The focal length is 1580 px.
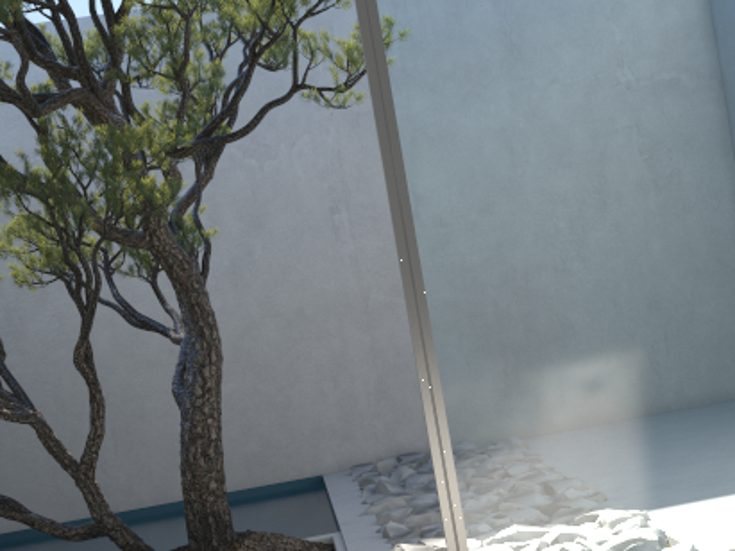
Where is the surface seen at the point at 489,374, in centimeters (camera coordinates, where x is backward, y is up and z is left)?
(-324, -20, -25)

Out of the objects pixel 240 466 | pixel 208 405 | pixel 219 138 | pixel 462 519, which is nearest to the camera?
pixel 462 519

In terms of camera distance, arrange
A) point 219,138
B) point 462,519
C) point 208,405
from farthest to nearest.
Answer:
point 208,405, point 219,138, point 462,519

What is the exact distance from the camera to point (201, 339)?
6127mm

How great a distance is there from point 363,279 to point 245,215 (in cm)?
76

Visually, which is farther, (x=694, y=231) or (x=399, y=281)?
(x=399, y=281)

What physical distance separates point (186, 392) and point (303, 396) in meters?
3.02

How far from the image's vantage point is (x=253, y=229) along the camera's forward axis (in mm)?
9068

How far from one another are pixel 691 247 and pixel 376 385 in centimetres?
590

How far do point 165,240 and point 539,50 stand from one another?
311cm

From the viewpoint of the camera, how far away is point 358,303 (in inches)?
358

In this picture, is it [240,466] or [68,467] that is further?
[240,466]

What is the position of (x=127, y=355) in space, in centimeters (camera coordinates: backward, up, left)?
(-901, -45, 133)

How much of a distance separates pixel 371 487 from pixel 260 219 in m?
1.98

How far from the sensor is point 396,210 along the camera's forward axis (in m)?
3.22

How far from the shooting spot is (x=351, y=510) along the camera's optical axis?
7307mm

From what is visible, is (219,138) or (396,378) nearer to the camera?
(219,138)

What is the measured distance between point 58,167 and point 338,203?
3561 millimetres

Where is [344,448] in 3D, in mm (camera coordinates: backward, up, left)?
(-9071, -987, 129)

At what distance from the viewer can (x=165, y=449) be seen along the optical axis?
901 centimetres

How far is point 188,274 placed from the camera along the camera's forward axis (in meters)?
6.18

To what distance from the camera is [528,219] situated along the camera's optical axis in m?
3.25

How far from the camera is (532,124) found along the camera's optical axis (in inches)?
128
